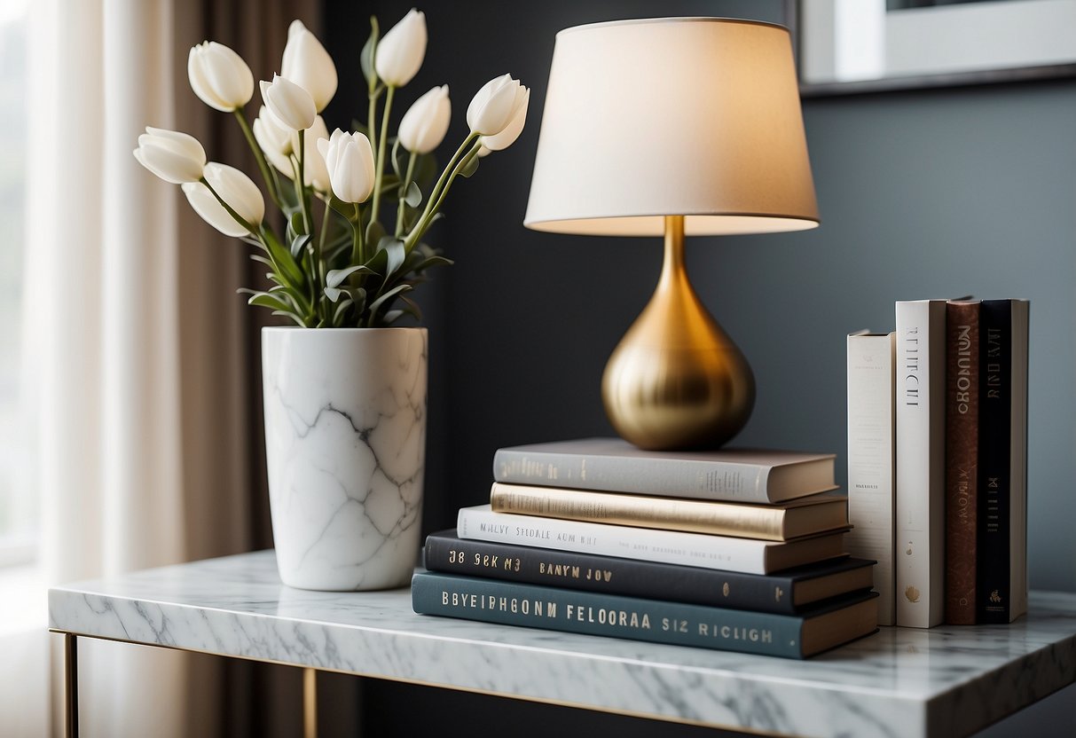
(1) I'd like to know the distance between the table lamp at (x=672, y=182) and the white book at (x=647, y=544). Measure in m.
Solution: approximately 0.25 m
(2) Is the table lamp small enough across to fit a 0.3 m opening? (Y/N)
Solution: Y
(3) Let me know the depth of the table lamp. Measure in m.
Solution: approximately 1.26 m
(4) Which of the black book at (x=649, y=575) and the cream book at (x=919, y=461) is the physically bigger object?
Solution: the black book
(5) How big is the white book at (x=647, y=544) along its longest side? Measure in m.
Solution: approximately 0.26 m
